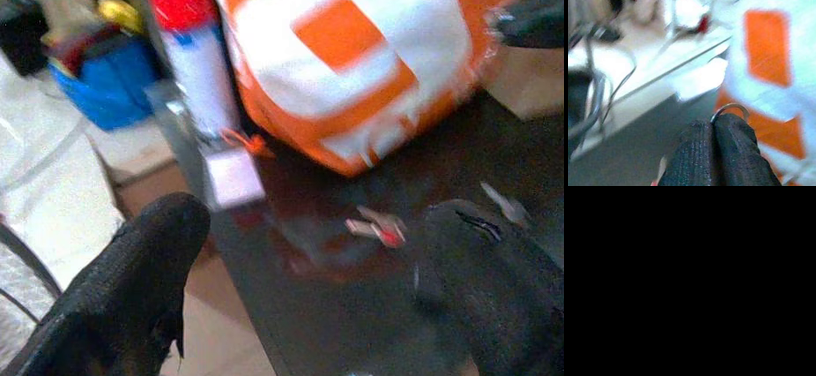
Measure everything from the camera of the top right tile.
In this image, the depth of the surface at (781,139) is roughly 0.199 m.
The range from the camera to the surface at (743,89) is 0.217 m.
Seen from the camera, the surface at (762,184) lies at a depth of 0.059 m.
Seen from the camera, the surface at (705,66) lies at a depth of 0.396 m.
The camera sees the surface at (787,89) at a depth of 0.179 m.
